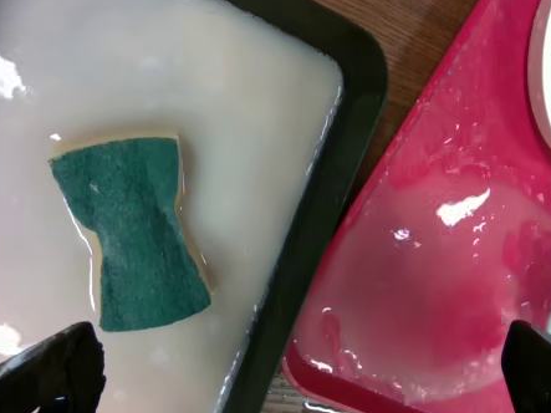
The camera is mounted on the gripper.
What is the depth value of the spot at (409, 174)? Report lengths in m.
0.245 metres
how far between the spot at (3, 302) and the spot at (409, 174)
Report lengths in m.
0.228 metres
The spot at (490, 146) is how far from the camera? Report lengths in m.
0.256 metres
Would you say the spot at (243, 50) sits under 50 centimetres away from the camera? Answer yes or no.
yes
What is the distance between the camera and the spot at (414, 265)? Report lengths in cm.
26.1 centimetres
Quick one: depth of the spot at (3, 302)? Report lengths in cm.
20.4 centimetres
